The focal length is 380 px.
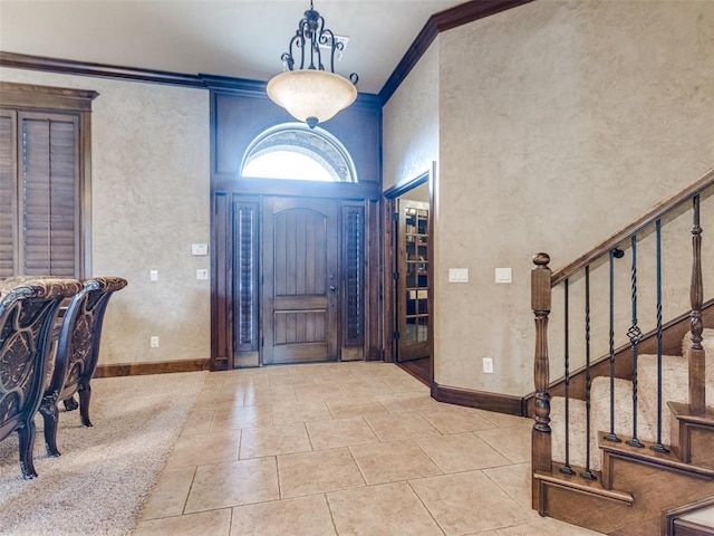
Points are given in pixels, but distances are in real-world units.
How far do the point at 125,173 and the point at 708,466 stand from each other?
5.13 metres

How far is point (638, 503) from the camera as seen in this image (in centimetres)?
162

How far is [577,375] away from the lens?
8.95 feet

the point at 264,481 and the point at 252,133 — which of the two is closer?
the point at 264,481

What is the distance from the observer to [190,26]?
11.4 feet

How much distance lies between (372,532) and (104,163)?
441 centimetres

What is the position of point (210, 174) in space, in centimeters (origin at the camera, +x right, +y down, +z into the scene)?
(-171, -109, 439)

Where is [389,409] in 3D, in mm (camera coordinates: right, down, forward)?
(277, 1188, 3166)

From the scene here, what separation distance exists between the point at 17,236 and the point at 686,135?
592 centimetres

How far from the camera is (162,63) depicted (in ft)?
13.4

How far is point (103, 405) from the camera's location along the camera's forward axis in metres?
3.23

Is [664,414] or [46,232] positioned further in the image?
[46,232]

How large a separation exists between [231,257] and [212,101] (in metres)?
1.84

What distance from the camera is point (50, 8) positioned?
127 inches

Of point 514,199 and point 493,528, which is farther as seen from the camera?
point 514,199

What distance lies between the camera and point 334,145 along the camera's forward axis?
4945mm

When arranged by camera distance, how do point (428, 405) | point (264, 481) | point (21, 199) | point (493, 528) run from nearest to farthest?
point (493, 528)
point (264, 481)
point (428, 405)
point (21, 199)

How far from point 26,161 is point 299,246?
9.75 ft

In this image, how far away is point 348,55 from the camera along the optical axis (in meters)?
3.90

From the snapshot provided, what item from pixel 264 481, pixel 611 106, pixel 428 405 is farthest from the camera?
pixel 428 405

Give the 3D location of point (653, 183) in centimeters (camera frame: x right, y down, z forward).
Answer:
(205, -58, 260)

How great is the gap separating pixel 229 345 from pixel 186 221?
1.52 metres

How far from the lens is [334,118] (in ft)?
15.4
